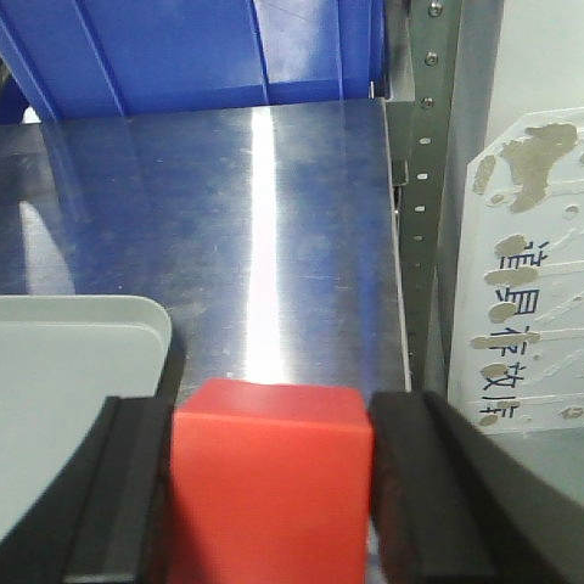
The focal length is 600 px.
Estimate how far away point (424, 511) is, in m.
0.084
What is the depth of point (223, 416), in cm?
9.7
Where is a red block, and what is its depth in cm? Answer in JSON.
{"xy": [271, 465], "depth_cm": 9.7}
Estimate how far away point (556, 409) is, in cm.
108.2
